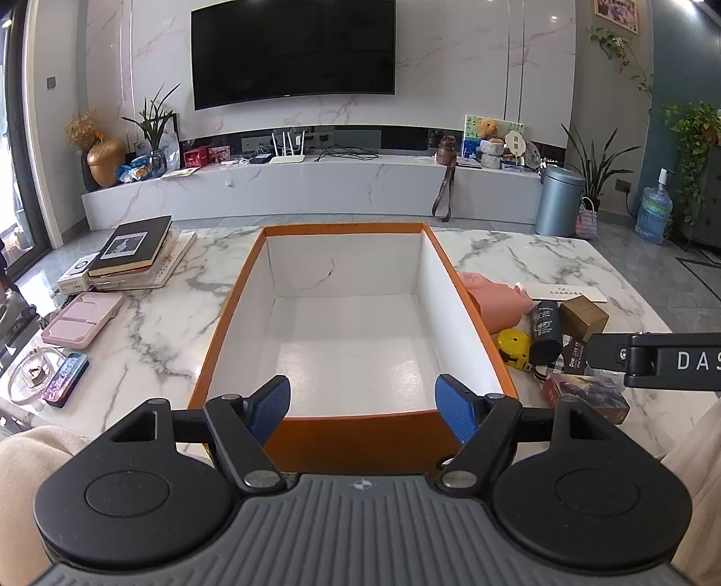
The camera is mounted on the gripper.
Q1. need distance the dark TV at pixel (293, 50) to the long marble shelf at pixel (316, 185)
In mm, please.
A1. 825 mm

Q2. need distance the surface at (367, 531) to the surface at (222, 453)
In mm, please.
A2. 39 mm

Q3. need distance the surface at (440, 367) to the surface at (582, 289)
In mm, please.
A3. 361 mm

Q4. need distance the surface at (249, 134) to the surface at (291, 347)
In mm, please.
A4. 1869 mm

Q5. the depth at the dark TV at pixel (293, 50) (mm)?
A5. 1477 mm

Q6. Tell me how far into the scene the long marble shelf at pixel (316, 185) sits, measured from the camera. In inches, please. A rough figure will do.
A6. 68 in

